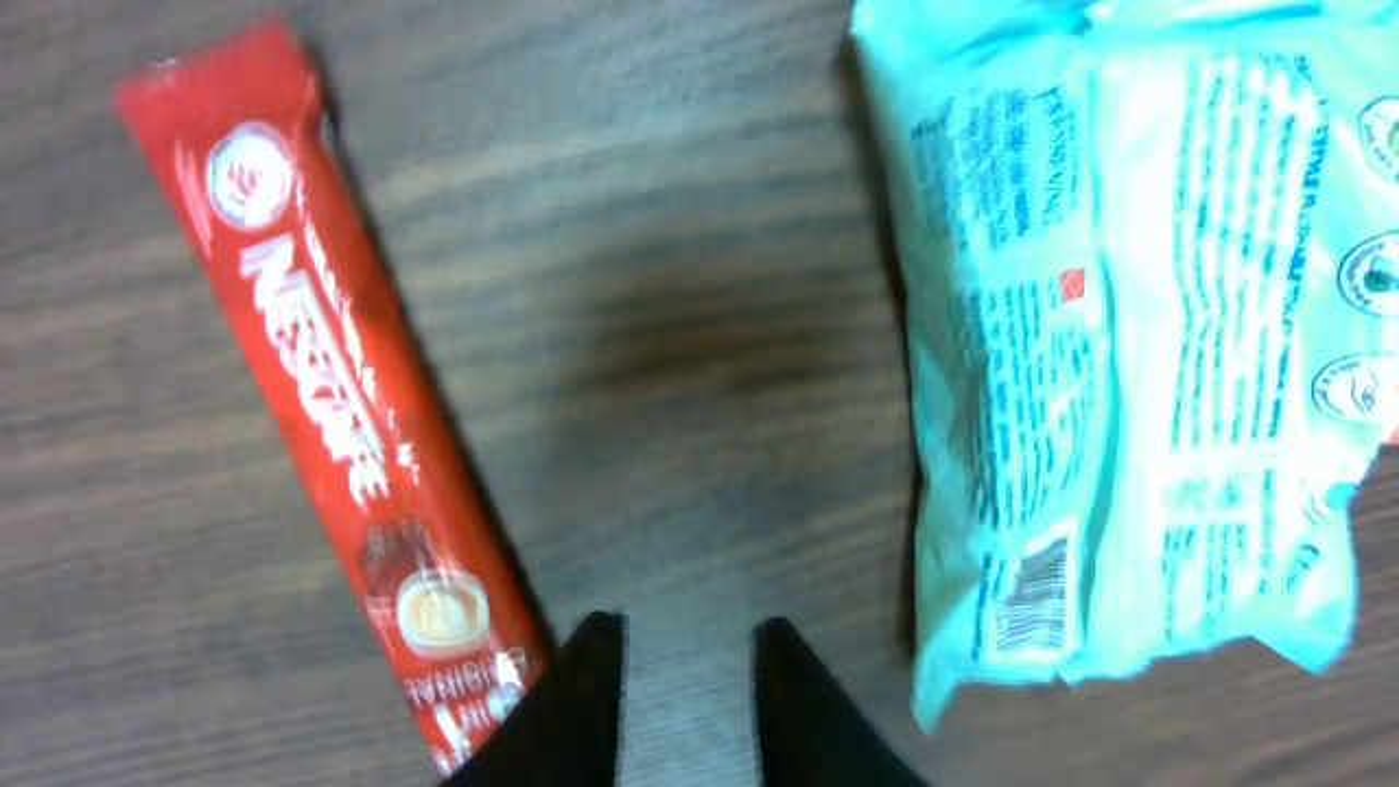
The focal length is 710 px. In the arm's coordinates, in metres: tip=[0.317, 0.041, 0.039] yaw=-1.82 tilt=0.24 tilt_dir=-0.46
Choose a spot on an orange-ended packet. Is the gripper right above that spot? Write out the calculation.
Orange-ended packet: pixel (226, 108)
Spot straight below the gripper: (682, 518)
Gap right in the image ≈ -0.077 m
Gap up in the image ≈ 0.075 m
Image right, in the arm's axes = (cos(yaw), sin(yaw)) = (cos(-1.82), sin(-1.82)) = (-0.247, -0.969)
Image up, in the arm's axes = (-sin(yaw), cos(yaw)) = (0.969, -0.247)
Move = gap right * image right + gap up * image up = -0.077 * (-0.247, -0.969) + 0.075 * (0.969, -0.247) = (0.092, 0.056) m
Goal = tip + move = (0.317, 0.041) + (0.092, 0.056) = (0.409, 0.097) m
Length of the move = sqrt(0.092^2 + 0.056^2) = 0.108 m
Lined up (within 0.02 m)? 0.108 >= 0.02, so no
